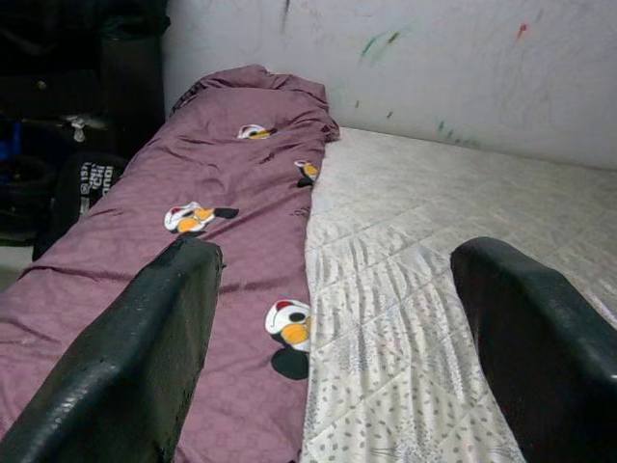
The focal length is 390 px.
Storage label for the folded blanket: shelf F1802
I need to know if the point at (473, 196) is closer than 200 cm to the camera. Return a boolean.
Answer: true
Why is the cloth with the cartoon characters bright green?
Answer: It isn't green; it's a dusty purple.
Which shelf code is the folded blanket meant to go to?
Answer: F1802.
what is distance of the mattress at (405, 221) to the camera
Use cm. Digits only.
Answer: 88.2
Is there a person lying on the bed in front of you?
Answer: No, nobody is.
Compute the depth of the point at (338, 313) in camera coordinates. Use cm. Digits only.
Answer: 62.3
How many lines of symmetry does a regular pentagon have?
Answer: A regular pentagon has five lines of symmetry.
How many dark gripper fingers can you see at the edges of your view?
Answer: Two.
